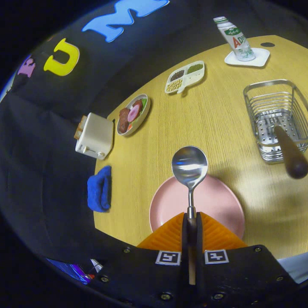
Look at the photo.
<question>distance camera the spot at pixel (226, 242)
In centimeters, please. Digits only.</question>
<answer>6.9</answer>
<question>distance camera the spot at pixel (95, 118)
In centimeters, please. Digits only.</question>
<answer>63.1</answer>
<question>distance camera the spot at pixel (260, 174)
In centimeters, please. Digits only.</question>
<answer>16.3</answer>
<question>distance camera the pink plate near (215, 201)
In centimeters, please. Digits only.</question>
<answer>19.5</answer>
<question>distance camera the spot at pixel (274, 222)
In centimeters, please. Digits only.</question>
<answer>11.8</answer>
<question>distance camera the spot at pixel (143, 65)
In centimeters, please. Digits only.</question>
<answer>56.4</answer>
